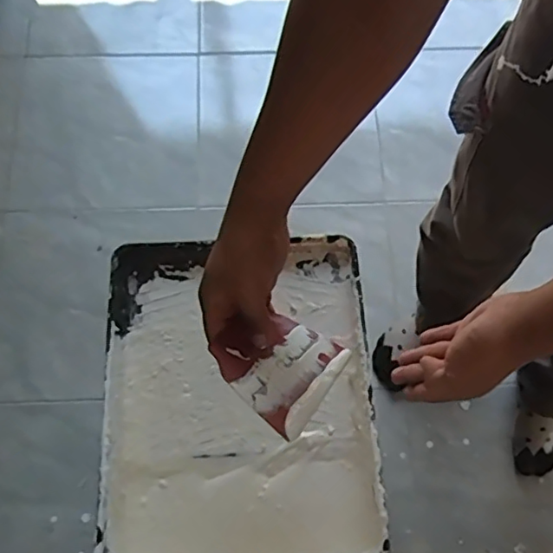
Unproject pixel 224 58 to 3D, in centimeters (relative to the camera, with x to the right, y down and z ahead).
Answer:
(-11.9, -49.5, 136.8)

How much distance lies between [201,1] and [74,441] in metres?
1.019

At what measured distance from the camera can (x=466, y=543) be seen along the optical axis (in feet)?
3.219

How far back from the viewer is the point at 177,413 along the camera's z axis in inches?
24.79

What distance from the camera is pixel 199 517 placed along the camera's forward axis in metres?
0.599

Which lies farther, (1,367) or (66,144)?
(66,144)

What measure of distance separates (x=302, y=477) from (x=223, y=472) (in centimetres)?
8.5

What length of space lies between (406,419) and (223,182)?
0.609 m

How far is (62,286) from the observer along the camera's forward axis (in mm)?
1142

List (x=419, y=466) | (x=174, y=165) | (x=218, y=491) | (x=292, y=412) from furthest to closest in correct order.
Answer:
(x=174, y=165)
(x=419, y=466)
(x=218, y=491)
(x=292, y=412)

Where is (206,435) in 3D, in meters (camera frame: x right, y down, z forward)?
(-0.075, 0.171, 0.622)

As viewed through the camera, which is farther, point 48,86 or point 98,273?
point 48,86

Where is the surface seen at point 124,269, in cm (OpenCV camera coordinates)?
(-17.0, -0.8, 66.2)

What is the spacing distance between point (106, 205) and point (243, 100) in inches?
15.62

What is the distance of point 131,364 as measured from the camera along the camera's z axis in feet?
2.109

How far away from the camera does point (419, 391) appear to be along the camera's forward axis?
550mm

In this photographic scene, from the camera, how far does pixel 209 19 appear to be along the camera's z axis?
1398 millimetres

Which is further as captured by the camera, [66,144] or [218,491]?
[66,144]

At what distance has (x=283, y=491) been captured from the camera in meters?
0.602

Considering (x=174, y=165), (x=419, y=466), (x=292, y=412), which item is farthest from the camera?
(x=174, y=165)

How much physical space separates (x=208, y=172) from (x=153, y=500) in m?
0.803

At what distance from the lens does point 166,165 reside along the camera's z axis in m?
1.274

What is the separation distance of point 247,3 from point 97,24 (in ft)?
1.150
